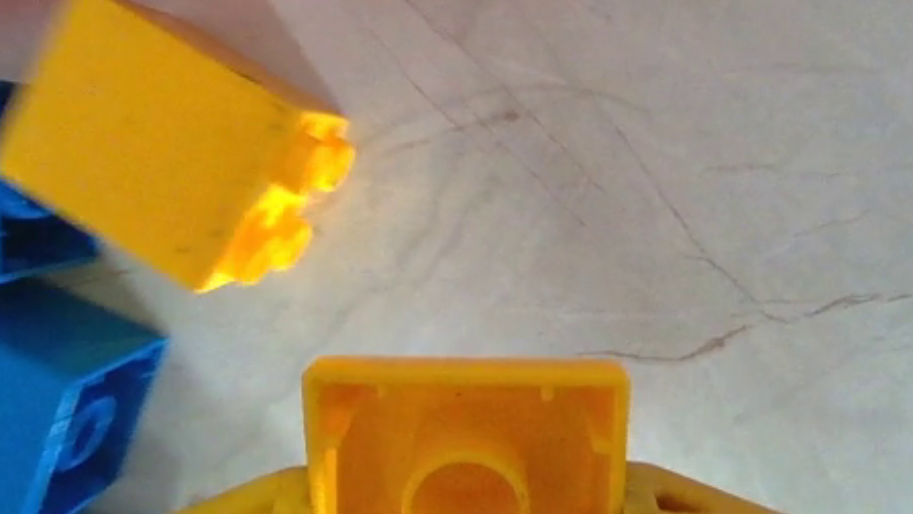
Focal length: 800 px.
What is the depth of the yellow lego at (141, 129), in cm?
12.2
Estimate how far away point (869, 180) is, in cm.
13.7
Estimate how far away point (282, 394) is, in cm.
15.1
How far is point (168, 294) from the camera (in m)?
0.152
